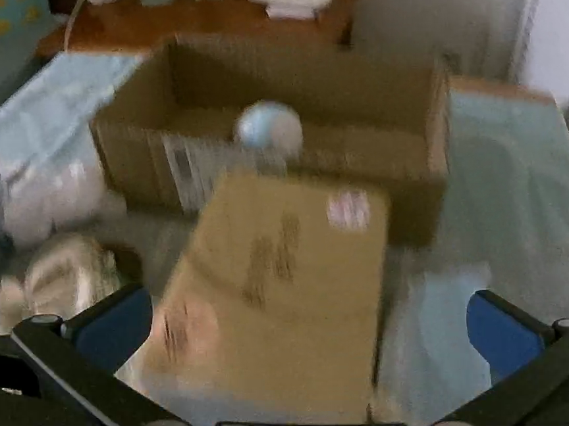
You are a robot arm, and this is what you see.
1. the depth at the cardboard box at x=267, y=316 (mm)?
198mm or so.
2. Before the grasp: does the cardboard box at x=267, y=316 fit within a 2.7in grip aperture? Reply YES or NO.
NO
